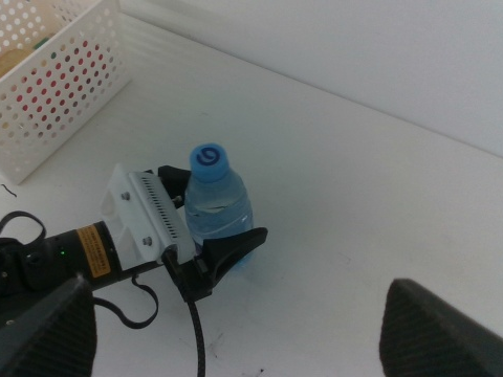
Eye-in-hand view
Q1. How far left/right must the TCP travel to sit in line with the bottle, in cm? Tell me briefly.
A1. Roughly 0.5 cm to the left.

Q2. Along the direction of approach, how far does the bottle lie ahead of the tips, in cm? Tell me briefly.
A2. About 27.1 cm, forward only.

